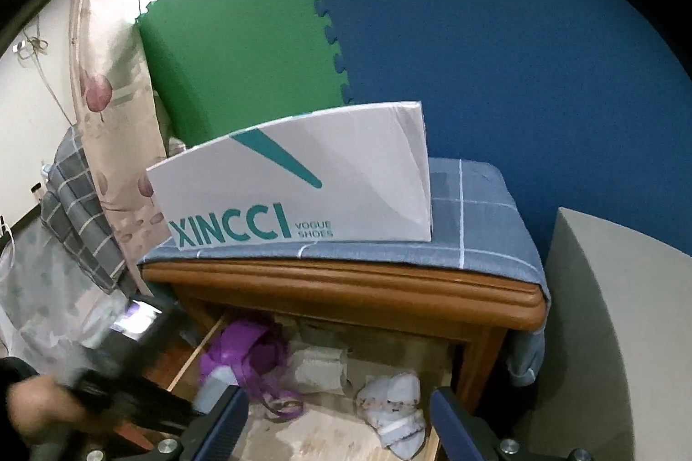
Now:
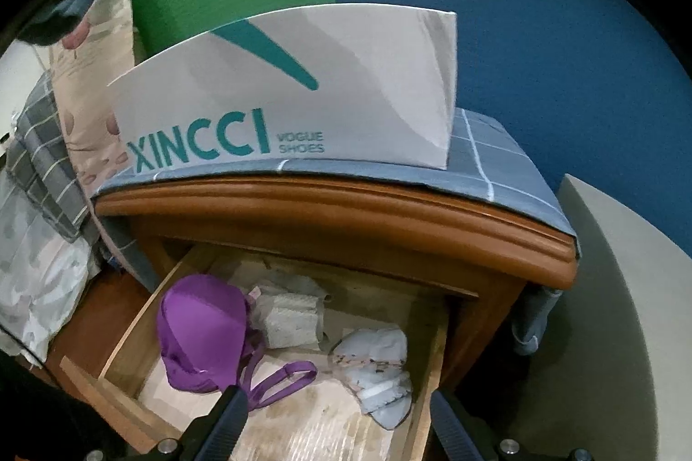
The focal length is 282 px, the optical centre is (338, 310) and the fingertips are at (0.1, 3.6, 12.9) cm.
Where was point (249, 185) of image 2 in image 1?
[275, 267]
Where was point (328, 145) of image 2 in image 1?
[335, 231]
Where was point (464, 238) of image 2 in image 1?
[443, 302]
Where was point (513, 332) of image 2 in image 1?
[509, 368]
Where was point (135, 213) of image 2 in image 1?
[181, 281]
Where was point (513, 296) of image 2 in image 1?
[499, 341]
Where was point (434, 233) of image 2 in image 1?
[418, 300]
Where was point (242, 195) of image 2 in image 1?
[271, 275]
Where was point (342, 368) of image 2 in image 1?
[364, 409]
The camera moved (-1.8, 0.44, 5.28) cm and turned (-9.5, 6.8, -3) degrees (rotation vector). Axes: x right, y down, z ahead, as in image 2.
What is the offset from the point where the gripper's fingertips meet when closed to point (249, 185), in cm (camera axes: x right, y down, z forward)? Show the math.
Same point in image 1: (275, 267)
Lens distortion: too large to triangulate
Estimated depth: about 16.6 cm
Right of the camera: about -5.9 cm
Down from the camera: about -8.3 cm
From the fingertips = (right, down, depth) - fingertips = (-5.9, -8.3, 16.6) - (0.1, 3.6, 12.9) = (-6.0, -11.9, 3.7) cm
Between the fingers? no
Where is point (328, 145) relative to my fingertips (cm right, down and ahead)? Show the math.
Same point in image 1: (335, 231)
Lens distortion: too large to triangulate
Estimated depth: about 16.6 cm
Right of the camera: about -0.7 cm
Down from the camera: about -11.1 cm
From the fingertips = (right, down, depth) - fingertips = (-0.7, -11.1, 16.6) - (0.1, 3.6, 12.9) = (-0.8, -14.7, 3.7) cm
Between the fingers? no
